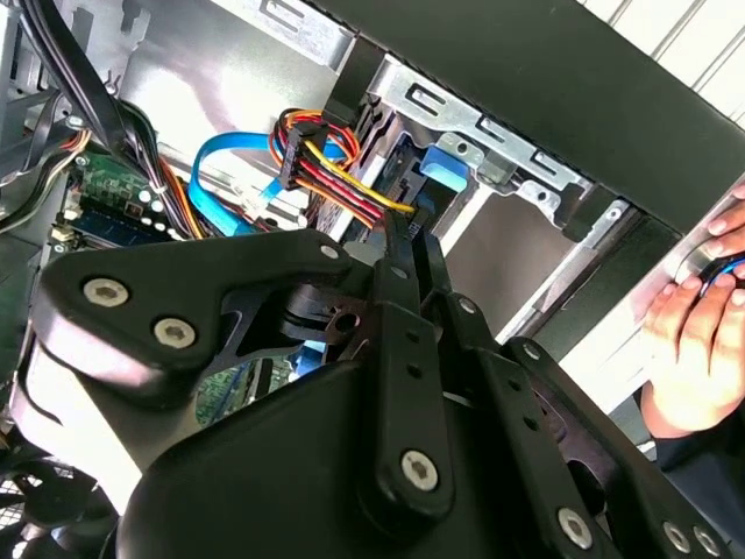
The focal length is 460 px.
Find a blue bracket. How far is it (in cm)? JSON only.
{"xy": [441, 175], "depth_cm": 15.8}
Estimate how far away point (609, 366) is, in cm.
43.3
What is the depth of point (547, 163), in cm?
15.1
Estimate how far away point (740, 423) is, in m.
0.53
